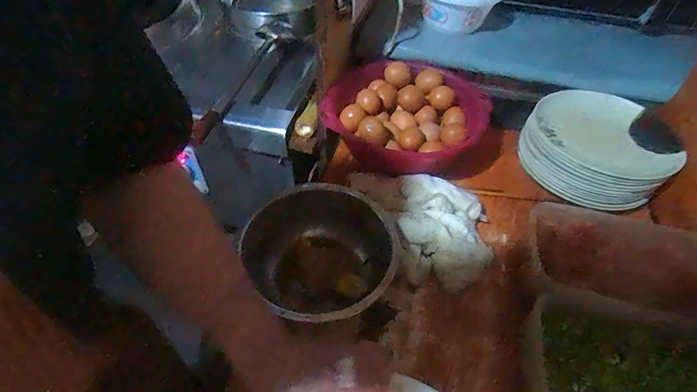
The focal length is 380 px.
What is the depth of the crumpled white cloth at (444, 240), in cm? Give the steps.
Endpoints: (404, 175), (458, 291)
Actual size ≈ 19.4 cm
Apparent size = √((458 - 404)² + (291 - 175)²) = 128 px
Distance = focal length × actual size / apparent size = 380 × 19.4 / 128 = 57.6 cm
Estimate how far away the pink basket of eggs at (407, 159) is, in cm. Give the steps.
Endpoints: (317, 106), (485, 131)
Actual size ≈ 30.6 cm
Apparent size = √((485 - 317)² + (131 - 106)²) = 170 px
Distance = focal length × actual size / apparent size = 380 × 30.6 / 170 = 68.4 cm
